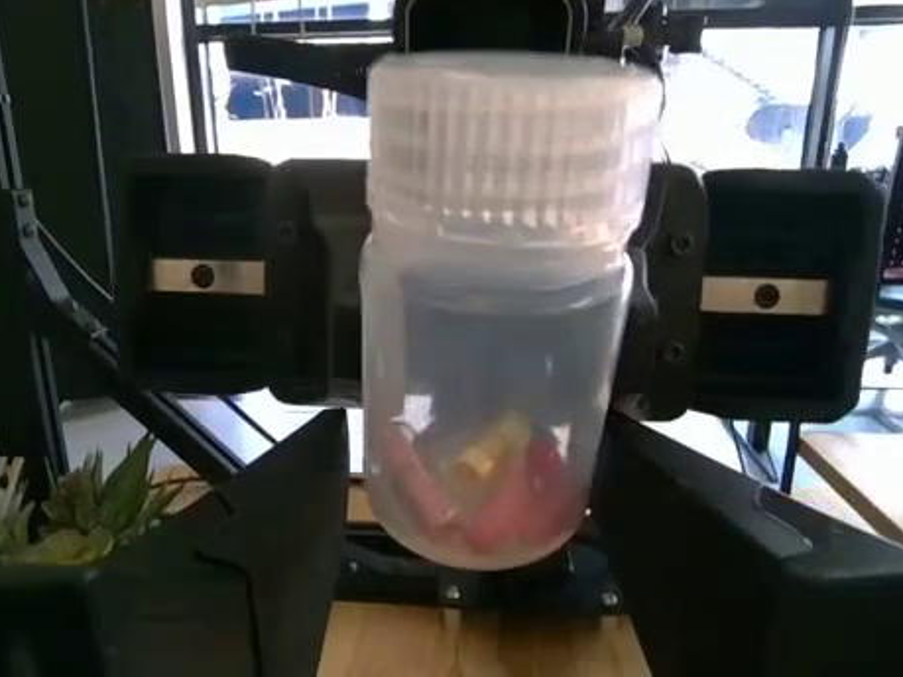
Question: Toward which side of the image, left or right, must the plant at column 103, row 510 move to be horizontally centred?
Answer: right

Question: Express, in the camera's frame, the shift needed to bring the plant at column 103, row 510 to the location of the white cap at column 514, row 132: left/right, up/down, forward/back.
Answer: 21.9 cm to the right, then 14.7 cm up, then 35.0 cm back

